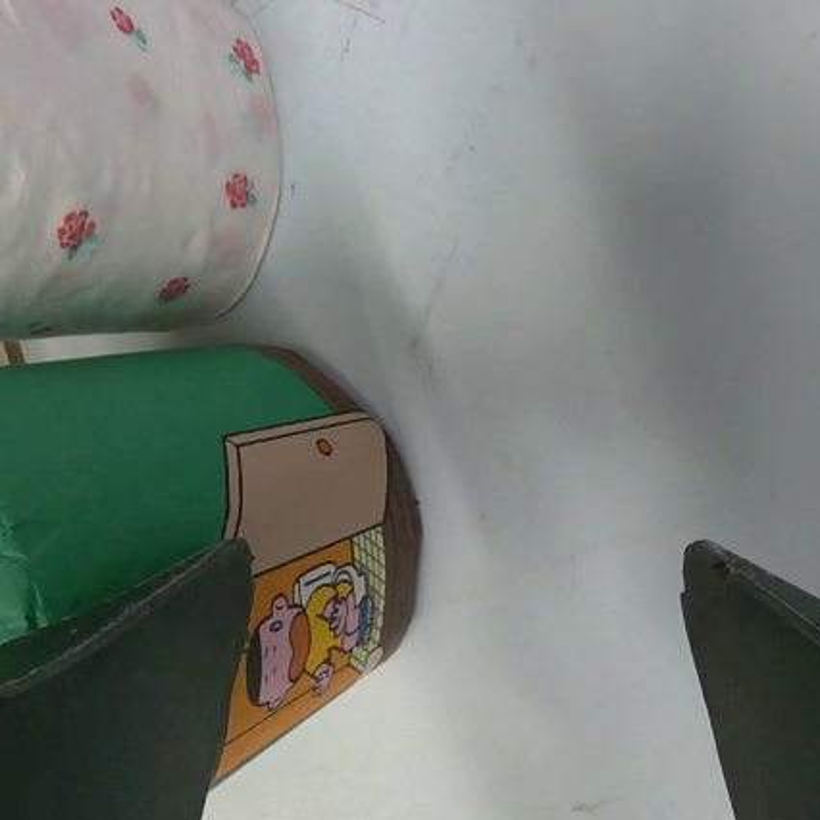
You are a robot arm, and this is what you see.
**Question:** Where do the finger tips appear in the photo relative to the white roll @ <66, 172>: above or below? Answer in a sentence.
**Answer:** The finger tips appear below the white roll @ <66, 172> in the photo.

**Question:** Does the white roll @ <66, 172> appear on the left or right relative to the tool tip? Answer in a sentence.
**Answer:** With the gripper as reference, the white roll @ <66, 172> sits to the left.

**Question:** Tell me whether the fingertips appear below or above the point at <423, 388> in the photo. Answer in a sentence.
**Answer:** In the photo, the fingertips are below the point at <423, 388>.

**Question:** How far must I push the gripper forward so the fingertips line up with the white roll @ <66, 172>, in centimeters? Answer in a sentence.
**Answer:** The forward offset of the white roll @ <66, 172> from the gripper's fingertips along the approach axis is 6 centimeters.

